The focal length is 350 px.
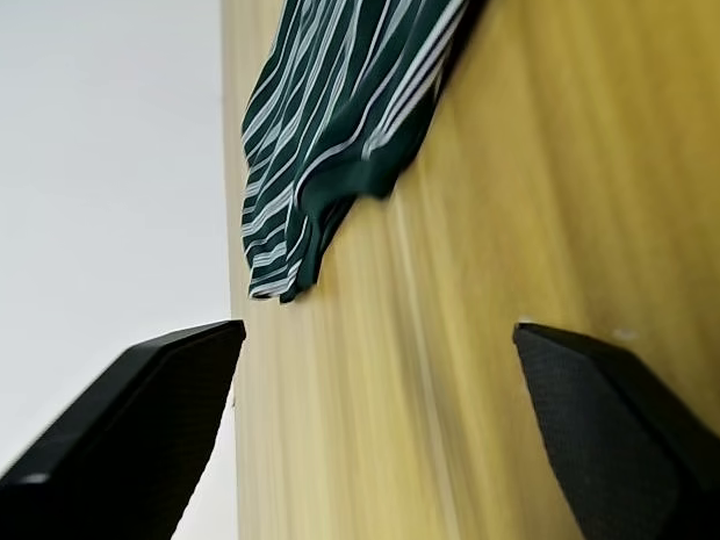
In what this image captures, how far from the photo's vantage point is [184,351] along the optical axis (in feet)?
0.23

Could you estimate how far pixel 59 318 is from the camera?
1.910ft

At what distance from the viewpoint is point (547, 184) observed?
98mm

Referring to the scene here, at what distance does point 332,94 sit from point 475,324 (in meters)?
0.14

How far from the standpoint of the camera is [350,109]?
16.6 centimetres

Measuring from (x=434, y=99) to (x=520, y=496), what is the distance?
0.14 meters

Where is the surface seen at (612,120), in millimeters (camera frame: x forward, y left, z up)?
(84, -59, 35)

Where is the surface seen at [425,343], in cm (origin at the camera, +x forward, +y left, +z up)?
(14.0, -2.7, -3.0)

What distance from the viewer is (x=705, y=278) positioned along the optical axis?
6.7cm

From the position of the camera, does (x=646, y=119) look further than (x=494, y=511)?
No

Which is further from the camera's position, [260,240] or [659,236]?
[260,240]

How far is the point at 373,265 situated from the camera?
18.0 cm

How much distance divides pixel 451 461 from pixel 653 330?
0.08 metres

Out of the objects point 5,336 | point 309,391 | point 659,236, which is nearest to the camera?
point 659,236

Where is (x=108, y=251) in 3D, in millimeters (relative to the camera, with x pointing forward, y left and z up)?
(617, 431, 31)

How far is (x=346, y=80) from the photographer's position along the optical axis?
0.17 meters

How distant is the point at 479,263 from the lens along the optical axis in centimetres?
11.8

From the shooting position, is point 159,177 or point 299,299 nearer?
point 299,299

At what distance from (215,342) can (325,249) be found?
6.07 inches

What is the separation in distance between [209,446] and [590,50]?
131 mm

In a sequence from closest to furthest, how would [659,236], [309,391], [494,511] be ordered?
1. [659,236]
2. [494,511]
3. [309,391]

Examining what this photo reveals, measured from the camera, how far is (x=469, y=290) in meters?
0.12
